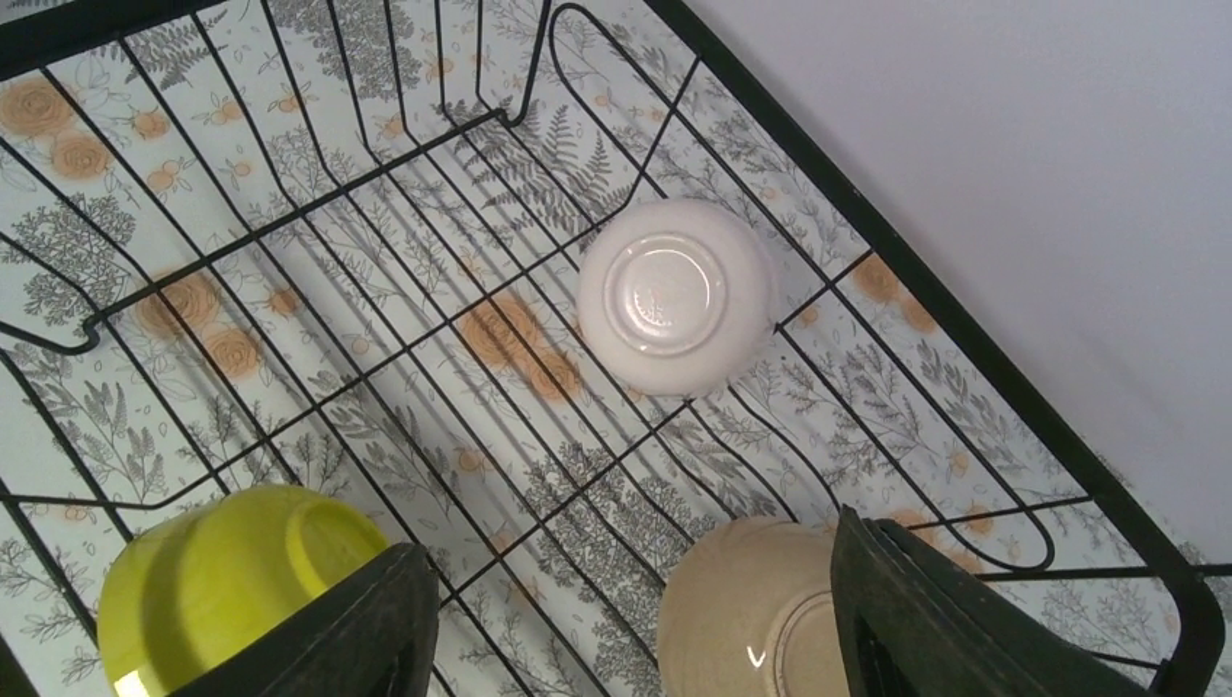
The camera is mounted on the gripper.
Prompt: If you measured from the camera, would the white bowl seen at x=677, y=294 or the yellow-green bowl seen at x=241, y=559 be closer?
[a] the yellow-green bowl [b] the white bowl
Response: a

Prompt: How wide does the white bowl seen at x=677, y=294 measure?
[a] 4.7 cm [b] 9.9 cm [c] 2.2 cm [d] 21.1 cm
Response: b

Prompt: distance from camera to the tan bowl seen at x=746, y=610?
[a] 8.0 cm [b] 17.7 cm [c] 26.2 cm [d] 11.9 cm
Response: c

